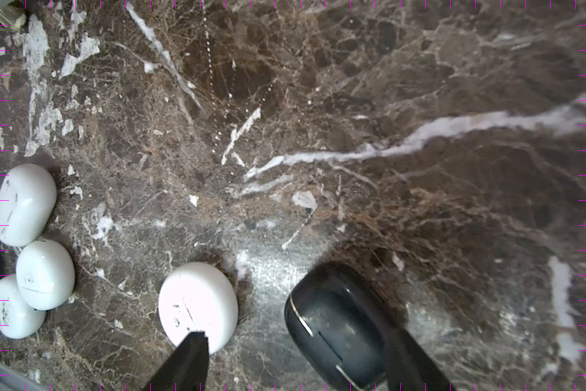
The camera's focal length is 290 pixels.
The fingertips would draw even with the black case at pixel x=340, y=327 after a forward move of 2.8 centimetres.
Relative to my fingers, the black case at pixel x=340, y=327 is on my right.
